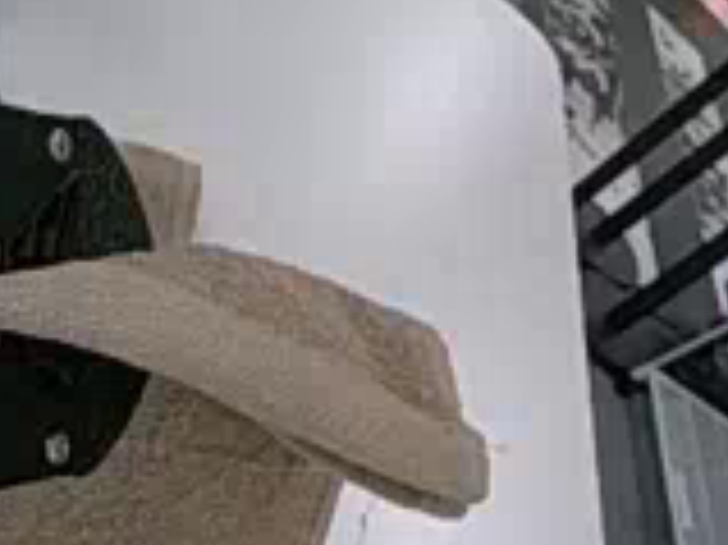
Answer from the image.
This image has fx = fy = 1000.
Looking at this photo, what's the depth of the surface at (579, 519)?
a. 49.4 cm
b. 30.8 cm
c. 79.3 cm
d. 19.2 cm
a. 49.4 cm

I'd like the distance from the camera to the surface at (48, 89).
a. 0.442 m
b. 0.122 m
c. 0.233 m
a. 0.442 m

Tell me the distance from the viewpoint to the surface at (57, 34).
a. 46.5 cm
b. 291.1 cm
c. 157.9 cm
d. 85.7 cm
a. 46.5 cm

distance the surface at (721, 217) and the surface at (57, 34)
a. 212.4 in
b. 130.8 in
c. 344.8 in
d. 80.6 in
b. 130.8 in

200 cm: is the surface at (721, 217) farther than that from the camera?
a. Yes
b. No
a. Yes

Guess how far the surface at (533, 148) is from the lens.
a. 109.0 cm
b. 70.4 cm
b. 70.4 cm

